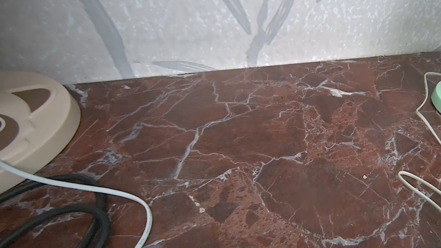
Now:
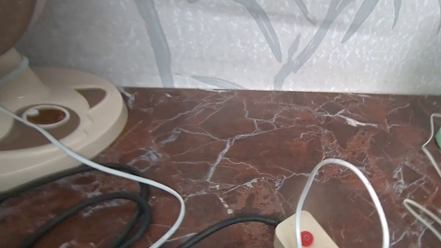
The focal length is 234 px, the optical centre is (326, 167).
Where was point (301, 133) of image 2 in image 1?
[279, 112]
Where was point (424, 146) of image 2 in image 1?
[419, 110]
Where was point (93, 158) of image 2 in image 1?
[40, 170]
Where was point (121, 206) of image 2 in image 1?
[77, 219]
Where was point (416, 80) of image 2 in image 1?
[406, 37]
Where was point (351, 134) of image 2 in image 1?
[336, 106]
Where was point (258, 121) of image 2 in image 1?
[230, 105]
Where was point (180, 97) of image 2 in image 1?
[141, 88]
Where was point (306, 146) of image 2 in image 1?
[286, 125]
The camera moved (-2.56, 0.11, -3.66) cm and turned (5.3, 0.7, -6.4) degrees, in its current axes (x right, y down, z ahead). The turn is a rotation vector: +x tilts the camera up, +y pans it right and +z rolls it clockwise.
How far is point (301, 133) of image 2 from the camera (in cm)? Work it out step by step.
Match in image 1: (279, 112)
Lens distortion: small
Corrected for the turn = (279, 112) rotated by (-5.3, -0.7, 6.4) degrees = (282, 129)
Parallax in x = 282 - 301 = -19 px
Pixels from centre = 282 - 326 = -44 px
Depth = (focal length · move right - pixels from centre · move ahead) / parallax = (234 · (-2.56) - (-44) · (-3.66)) / (-19) = (-599.04 - 161.04) / (-19) = -760.08 / (-19) = 40.0 cm
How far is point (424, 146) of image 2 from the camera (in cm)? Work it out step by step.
Match in image 1: (419, 110)
Lens distortion: small
Corrected for the turn = (419, 110) rotated by (-5.3, -0.7, 6.4) degrees = (419, 143)
Parallax in x = 419 - 424 = -5 px, too small to triangulate
Estimated depth ≈ 45.9 cm
